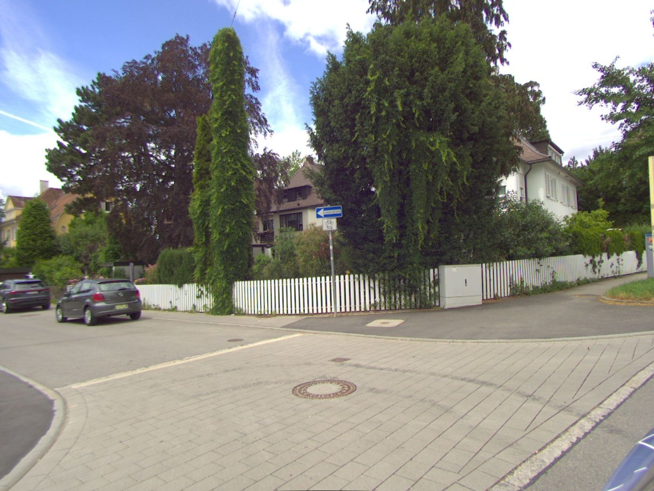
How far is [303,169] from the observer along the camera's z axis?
11507 millimetres

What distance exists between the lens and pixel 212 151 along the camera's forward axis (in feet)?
43.9

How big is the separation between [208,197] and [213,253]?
183 cm

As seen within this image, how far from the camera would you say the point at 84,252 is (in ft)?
138

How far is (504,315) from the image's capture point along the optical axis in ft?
30.3

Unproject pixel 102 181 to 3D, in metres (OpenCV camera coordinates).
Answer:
(-17.09, -4.74, 30.79)

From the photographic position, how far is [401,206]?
1053cm

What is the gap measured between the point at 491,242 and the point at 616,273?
9.74m

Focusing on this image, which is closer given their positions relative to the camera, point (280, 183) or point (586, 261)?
point (586, 261)

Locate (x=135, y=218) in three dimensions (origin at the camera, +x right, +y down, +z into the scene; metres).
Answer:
(-13.13, -1.81, 27.79)

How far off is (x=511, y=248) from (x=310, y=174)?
640 centimetres

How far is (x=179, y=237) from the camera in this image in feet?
90.4

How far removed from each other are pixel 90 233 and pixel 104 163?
19.8 m

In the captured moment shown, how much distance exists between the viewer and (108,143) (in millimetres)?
32035

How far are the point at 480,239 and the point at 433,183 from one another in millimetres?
2435

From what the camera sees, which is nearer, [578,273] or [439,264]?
[439,264]

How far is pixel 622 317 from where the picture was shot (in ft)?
27.5

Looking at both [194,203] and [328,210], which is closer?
[328,210]

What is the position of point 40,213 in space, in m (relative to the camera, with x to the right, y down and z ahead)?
(-32.13, -3.45, 45.41)

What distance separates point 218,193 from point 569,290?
11.6 m

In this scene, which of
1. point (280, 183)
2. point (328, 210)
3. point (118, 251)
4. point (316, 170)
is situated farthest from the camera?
point (118, 251)

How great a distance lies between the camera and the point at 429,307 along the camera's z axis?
11206 millimetres

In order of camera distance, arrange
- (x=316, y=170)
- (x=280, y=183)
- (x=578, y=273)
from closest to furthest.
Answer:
(x=316, y=170)
(x=578, y=273)
(x=280, y=183)
